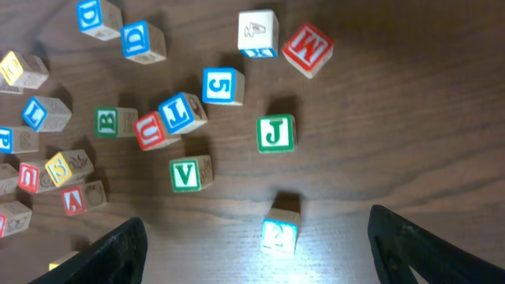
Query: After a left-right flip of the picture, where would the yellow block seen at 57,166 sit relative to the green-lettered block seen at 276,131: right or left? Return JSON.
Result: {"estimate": "right"}
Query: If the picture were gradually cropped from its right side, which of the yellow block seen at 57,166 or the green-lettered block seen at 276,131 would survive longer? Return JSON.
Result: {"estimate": "the yellow block"}
